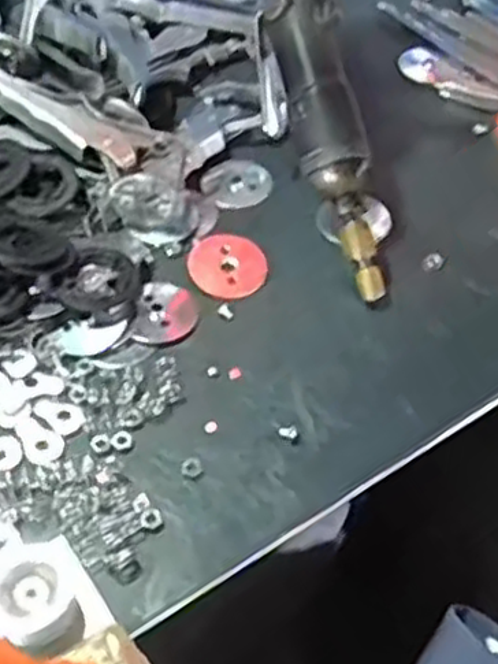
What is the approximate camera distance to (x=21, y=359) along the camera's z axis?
19.02 inches

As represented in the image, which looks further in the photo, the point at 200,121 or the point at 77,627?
the point at 200,121

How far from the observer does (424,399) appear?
477 millimetres

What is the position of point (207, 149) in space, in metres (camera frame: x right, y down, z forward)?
(-0.027, -0.118, 0.575)

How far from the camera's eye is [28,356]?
48.4cm

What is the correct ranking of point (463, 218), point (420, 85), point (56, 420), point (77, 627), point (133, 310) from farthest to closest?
point (420, 85), point (463, 218), point (133, 310), point (56, 420), point (77, 627)

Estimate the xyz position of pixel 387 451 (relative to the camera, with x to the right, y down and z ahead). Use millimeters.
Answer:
(71, 61, 458)

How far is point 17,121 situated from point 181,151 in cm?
10.7

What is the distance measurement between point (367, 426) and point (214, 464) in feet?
0.272

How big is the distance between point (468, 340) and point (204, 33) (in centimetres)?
31.3

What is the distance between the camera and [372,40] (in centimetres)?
70.2

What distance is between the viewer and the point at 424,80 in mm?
673

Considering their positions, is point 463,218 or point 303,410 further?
point 463,218

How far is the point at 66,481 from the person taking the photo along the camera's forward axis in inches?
17.18

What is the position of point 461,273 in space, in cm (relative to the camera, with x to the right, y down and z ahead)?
(13.0, -3.6, 54.1)

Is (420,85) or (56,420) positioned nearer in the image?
(56,420)

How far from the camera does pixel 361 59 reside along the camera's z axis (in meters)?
0.686

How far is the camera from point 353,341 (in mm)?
507

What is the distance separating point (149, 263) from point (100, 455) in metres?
0.134

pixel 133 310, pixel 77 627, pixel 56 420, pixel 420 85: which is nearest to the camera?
pixel 77 627

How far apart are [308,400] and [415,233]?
14.9 cm

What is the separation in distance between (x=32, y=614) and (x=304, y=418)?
16.9 centimetres

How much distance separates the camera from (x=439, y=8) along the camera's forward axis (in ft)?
2.389
